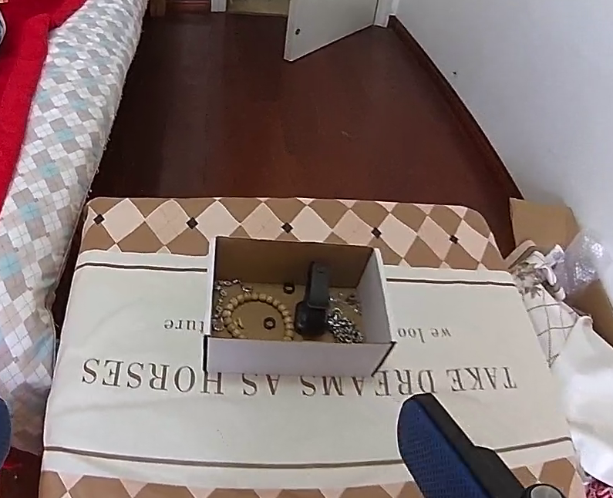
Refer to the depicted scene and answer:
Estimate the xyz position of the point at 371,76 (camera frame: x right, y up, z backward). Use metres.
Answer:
(0.302, 0.731, -1.937)

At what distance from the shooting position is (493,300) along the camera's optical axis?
59.9cm

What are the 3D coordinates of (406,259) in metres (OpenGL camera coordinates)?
(0.133, -0.013, -0.616)

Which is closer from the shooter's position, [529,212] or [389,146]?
[529,212]

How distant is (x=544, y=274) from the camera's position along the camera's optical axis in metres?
1.003

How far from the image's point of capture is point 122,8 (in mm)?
1041

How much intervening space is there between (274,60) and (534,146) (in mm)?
1116

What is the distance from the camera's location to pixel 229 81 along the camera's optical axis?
5.637 ft

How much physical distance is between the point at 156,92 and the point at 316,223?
1.226m

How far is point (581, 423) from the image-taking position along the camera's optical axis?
788 millimetres

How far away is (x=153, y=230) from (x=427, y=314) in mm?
354

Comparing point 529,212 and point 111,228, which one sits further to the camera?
point 529,212

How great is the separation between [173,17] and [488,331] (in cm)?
216.2

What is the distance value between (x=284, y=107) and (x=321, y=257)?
4.069 feet

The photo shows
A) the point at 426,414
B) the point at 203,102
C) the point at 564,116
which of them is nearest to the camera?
the point at 426,414

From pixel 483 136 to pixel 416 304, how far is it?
1281 millimetres

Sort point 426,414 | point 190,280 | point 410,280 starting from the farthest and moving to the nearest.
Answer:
point 410,280 > point 190,280 > point 426,414

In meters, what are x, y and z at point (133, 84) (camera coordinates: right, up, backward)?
(-0.628, 0.627, -1.616)

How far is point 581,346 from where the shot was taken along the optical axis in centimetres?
90.3

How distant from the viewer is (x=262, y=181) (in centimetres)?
135.3

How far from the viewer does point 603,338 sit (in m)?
0.981

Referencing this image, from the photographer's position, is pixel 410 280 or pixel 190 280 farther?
pixel 410 280

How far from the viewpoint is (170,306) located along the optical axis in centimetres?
50.3
